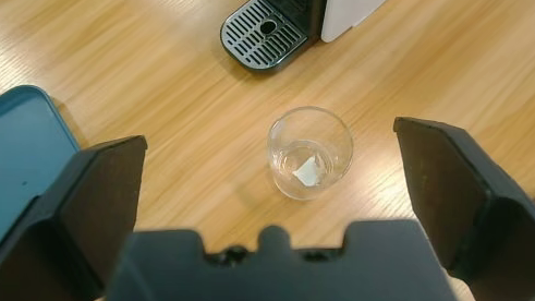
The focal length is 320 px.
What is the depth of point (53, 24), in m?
0.404
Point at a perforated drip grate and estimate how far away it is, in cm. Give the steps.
Location: (257, 34)
Opposite edges: (237, 58), (281, 14)
Span in pixels = √((281 - 237)² + (58 - 14)²) = 62 px
Physical span ≈ 7.3 cm
Depth = focal length × physical span / span in pixels = 320 × 7.3 / 62 = 37.7 cm
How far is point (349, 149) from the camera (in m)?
0.347
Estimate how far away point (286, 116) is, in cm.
35.6
